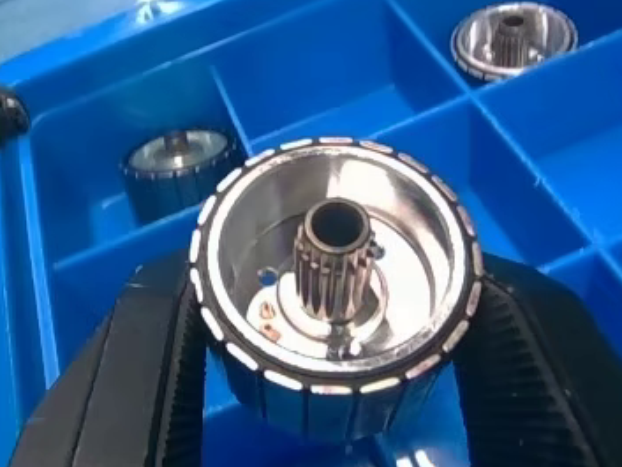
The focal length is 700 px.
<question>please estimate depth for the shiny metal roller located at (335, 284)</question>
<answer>Around 8.3 cm.</answer>
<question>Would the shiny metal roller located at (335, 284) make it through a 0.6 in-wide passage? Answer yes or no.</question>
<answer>no</answer>
